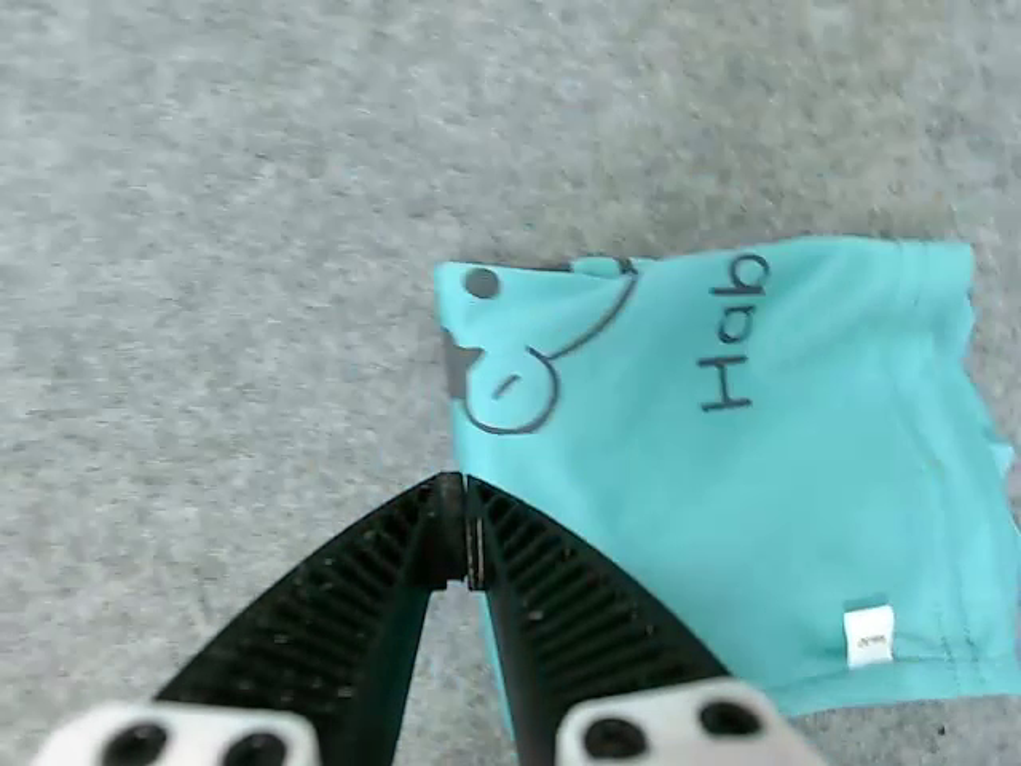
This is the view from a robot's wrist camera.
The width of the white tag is 1.4 cm.
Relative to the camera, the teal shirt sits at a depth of 20.8 cm.
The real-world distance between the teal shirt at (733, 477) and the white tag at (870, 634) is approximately 6.2 cm.
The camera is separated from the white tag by 21.3 cm.
